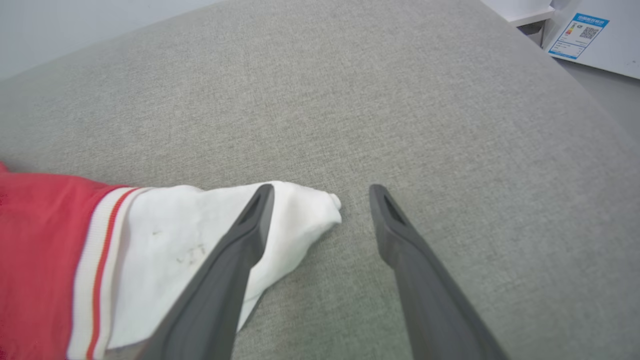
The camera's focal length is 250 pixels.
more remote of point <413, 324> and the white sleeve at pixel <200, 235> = white sleeve at pixel <200, 235>
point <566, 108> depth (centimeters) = 16.7
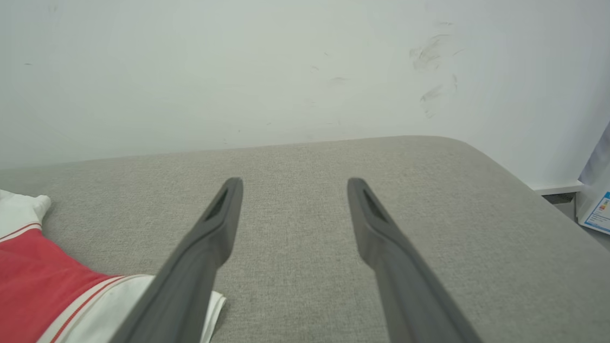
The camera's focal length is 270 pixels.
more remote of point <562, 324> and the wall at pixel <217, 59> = wall at pixel <217, 59>
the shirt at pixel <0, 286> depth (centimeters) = 18.4
